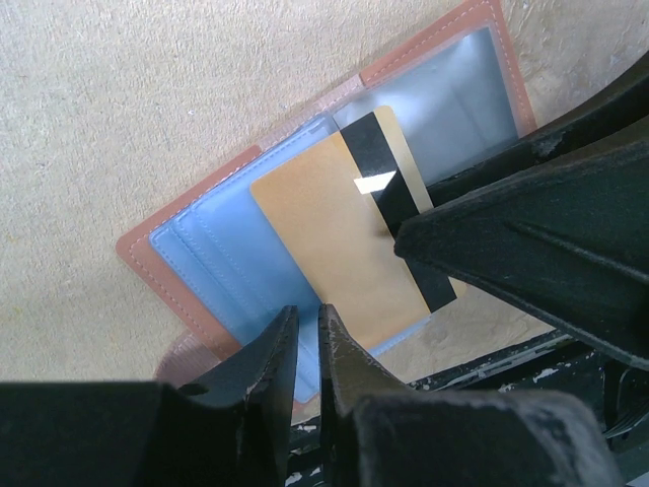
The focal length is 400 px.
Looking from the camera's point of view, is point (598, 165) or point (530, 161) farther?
point (530, 161)

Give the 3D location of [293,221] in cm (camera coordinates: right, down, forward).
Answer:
(-1.3, -0.9, 13.8)

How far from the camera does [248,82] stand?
12.9 cm

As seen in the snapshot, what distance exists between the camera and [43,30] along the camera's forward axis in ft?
0.355

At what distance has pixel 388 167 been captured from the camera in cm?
13.7

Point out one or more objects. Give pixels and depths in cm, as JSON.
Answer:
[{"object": "card holder", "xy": [193, 260], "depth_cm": 13.7}, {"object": "gold credit card", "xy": [325, 244], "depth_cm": 14.3}]

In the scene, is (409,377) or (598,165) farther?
(409,377)

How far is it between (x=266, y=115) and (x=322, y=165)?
1.03 inches

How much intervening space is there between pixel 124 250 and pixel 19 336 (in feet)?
0.147

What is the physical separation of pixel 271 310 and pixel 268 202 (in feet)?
0.136

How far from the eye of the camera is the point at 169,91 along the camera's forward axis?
12.2 centimetres

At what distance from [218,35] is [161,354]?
113 millimetres

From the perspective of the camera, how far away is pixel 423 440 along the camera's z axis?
0.099ft

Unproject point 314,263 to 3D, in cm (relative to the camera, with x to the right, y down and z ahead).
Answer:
(-0.5, 0.6, 14.5)

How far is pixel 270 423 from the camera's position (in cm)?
7.1

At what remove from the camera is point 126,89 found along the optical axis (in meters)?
0.119

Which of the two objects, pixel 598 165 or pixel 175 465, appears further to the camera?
pixel 598 165

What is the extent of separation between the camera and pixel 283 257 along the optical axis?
0.142 meters
